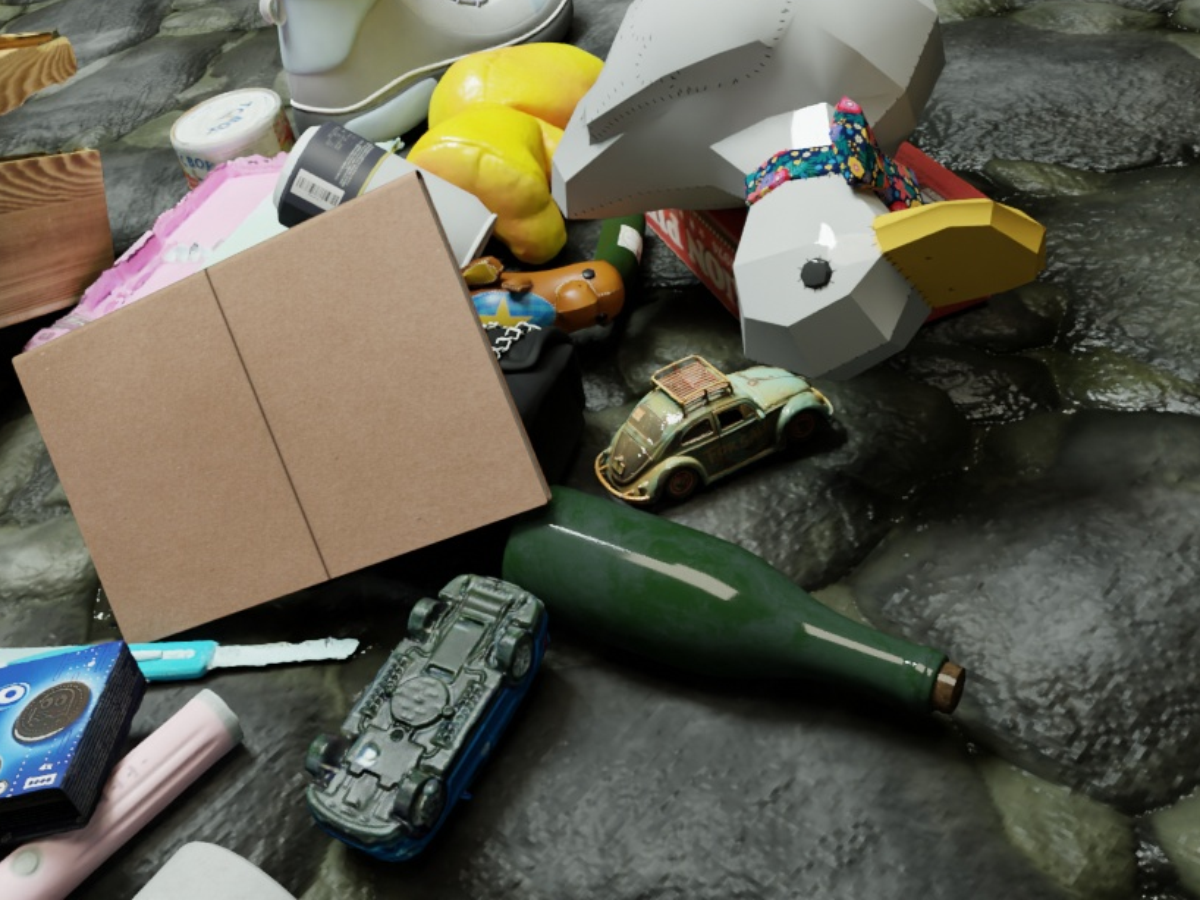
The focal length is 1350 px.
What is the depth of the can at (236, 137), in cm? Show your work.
Endpoints: (174, 152), (284, 109)
Actual span ≈ 8.5 cm
Apparent span = √((284 - 174)² + (152 - 109)²) = 118 px
Depth = focal length × actual span / apparent span = 1350 × 8.5 / 118 = 97.2 cm
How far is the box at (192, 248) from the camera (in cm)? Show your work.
Endpoints: (28, 342), (405, 162)
Actual span ≈ 25.6 cm
Apparent span = √((405 - 28)² + (342 - 162)²) = 418 px
Depth = focal length × actual span / apparent span = 1350 × 25.6 / 418 = 82.7 cm
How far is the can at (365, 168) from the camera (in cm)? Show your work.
Endpoints: (286, 157), (481, 253)
Actual span ≈ 12.0 cm
Apparent span = √((481 - 286)² + (253 - 157)²) = 217 px
Depth = focal length × actual span / apparent span = 1350 × 12.0 / 217 = 74.7 cm
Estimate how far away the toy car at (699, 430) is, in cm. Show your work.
Endpoints: (595, 475), (804, 377)
Actual span ≈ 10.5 cm
Apparent span = √((804 - 595)² + (475 - 377)²) = 231 px
Depth = focal length × actual span / apparent span = 1350 × 10.5 / 231 = 61.4 cm
